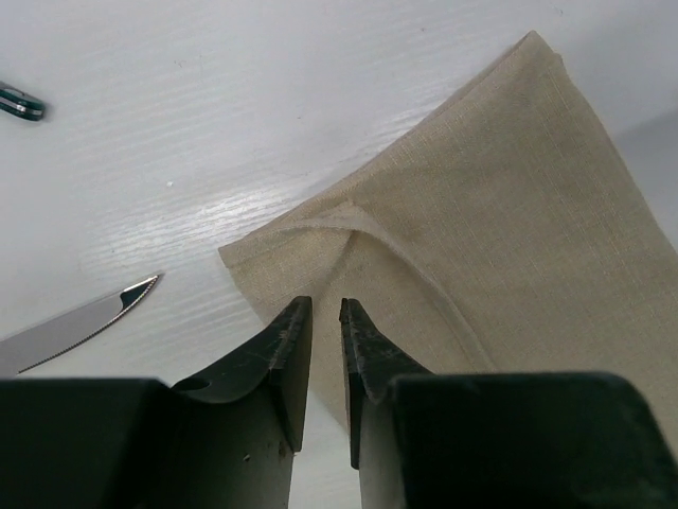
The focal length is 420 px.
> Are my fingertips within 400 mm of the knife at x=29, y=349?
yes
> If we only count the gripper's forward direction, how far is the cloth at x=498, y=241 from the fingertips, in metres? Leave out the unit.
0.051
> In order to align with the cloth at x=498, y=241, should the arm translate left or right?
right
